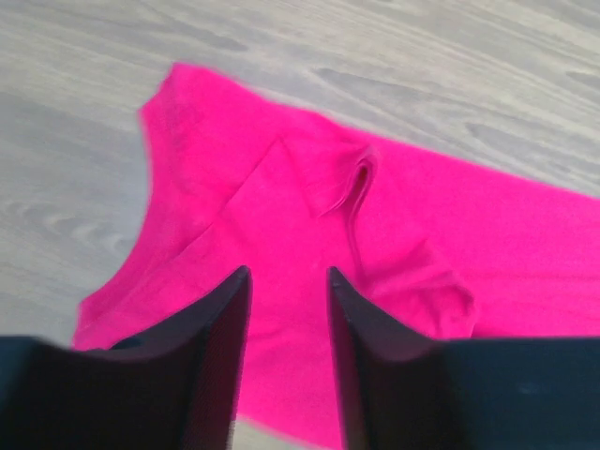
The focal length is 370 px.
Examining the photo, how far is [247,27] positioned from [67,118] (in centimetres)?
14.5

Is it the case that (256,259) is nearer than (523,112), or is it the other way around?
(256,259)

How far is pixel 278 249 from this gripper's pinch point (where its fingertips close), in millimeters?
109

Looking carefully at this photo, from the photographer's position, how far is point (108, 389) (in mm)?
48

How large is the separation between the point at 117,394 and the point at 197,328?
35 millimetres

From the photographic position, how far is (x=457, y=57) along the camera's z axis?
0.904 ft

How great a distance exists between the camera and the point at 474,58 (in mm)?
276

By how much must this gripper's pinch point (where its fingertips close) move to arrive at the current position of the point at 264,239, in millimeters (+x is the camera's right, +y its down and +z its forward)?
(-20, -12, 109)

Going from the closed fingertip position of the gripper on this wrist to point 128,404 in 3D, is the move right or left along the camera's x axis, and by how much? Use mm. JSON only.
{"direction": "left", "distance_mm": 19}

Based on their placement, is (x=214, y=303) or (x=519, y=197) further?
(x=519, y=197)

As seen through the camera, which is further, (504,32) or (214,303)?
(504,32)

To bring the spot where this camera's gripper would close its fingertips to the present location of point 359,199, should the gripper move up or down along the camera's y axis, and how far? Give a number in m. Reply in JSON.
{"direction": "up", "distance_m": 0.040}

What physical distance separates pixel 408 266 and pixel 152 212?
0.613 feet

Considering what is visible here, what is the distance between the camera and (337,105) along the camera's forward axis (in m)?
0.27

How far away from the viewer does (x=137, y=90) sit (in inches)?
10.31

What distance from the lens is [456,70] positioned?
0.28 metres

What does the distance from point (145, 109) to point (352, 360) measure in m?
0.25

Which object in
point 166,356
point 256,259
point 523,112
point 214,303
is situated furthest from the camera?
point 523,112

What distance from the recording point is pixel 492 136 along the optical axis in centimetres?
27.6

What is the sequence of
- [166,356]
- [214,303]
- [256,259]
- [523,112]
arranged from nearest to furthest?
1. [166,356]
2. [214,303]
3. [256,259]
4. [523,112]

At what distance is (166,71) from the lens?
26.3 cm

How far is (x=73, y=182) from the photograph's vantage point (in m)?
0.26

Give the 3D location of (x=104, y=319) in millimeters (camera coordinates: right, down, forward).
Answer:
(-139, 63, 256)

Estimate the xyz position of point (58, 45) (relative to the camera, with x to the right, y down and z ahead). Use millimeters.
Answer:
(-174, -131, 259)

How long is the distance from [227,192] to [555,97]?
26.0 cm

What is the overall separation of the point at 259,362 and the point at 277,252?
3.07 inches

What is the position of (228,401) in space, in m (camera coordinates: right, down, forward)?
(-0.021, 0.049, 0.103)
